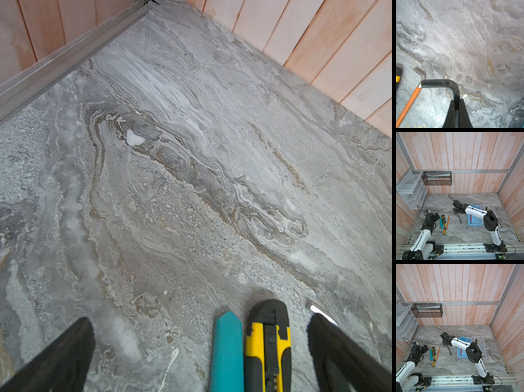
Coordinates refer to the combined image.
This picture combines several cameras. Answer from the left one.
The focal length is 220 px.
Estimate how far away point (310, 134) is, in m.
0.353
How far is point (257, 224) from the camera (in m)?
0.251
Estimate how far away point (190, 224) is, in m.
0.225
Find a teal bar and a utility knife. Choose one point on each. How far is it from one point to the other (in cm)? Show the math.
Teal bar: at (226, 349), depth ≈ 18.1 cm
Utility knife: at (267, 343), depth ≈ 18.6 cm
Difference across the image ≈ 3.5 cm
Depth difference = 18.6 − 18.1 = 0.5 cm
Straight-line distance = √(difference across the image² + depth difference²) = √(3.5² + 0.5²) = 3.5 cm
